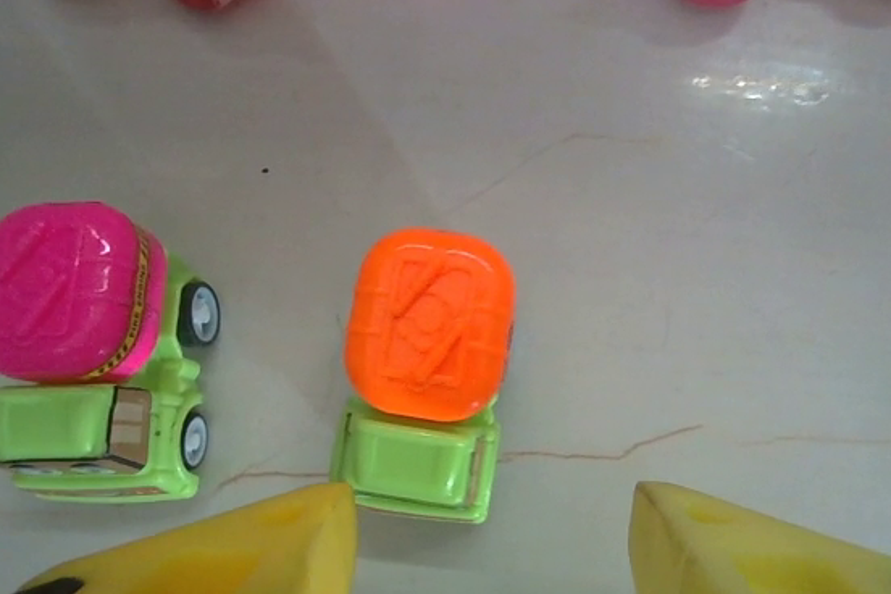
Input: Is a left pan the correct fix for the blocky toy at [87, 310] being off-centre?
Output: yes
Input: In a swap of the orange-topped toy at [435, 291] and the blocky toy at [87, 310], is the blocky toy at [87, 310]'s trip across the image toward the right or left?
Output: right
